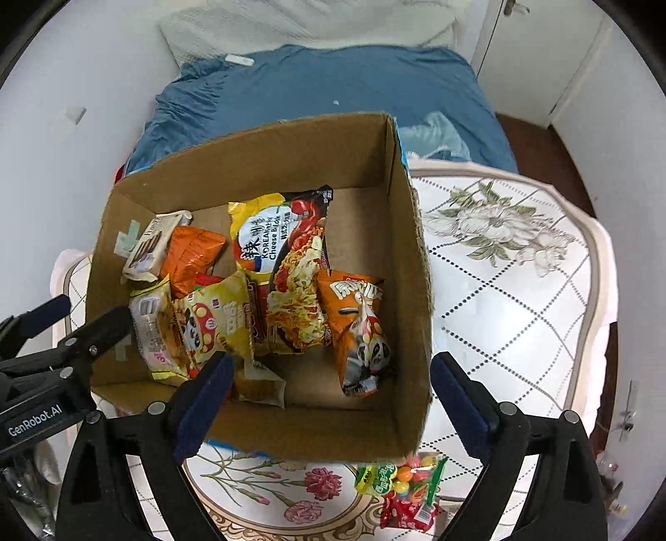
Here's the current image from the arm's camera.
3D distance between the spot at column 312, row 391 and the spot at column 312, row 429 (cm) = 6
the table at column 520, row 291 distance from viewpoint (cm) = 18
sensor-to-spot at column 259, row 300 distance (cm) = 22
